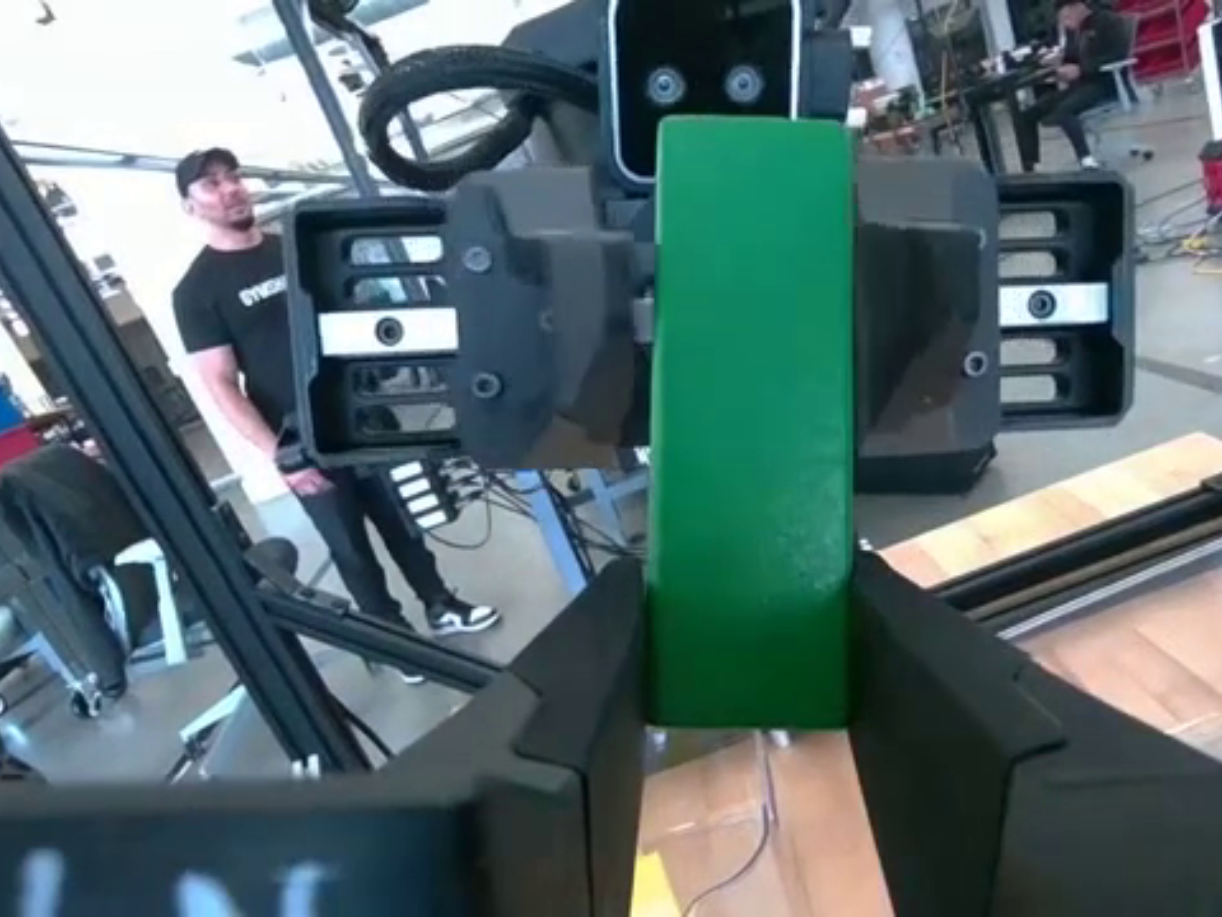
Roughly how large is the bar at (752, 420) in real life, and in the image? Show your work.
True size ~ 7.0 cm
Edge pixels: (746, 727), (758, 119)
Apparent size = sqrt((758 - 746)**2 + (727 - 119)**2) = 608 px
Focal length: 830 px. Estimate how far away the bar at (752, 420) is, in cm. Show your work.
Depth = focal length * true size / apparent size = 830 * 7.0 / 608 = 9.6 cm
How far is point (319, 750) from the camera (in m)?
0.568
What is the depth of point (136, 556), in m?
2.226
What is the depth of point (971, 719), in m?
0.063
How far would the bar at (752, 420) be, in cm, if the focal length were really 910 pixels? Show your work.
Depth = focal length * true size / apparent size = 910 * 7.0 / 608 = 10.5 cm
